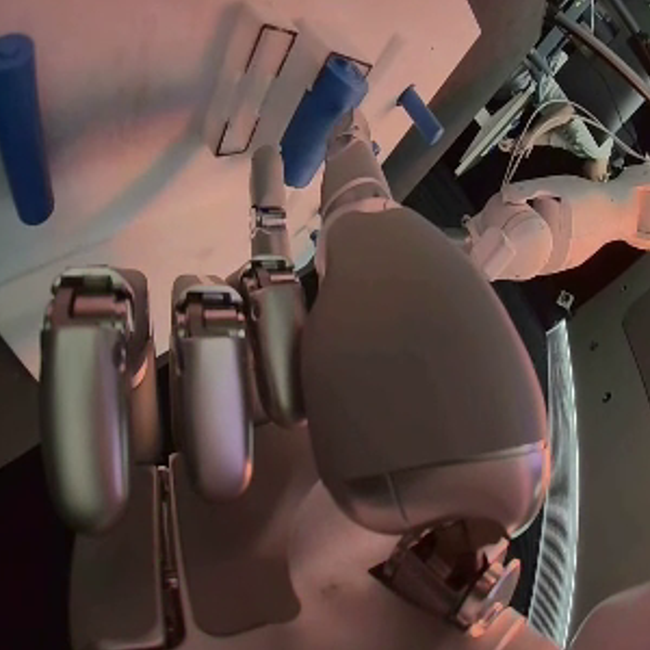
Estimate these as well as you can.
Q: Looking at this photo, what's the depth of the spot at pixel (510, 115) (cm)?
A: Approx. 126.2cm
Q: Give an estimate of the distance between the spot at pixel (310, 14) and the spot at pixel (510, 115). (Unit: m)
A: Approx. 1.763m
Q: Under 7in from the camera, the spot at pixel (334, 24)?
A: Yes
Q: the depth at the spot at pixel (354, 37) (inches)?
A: Approx. 4.8in
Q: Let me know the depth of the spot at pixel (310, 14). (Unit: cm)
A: Approx. 9.4cm
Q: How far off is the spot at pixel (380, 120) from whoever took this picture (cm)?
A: Approx. 21.9cm
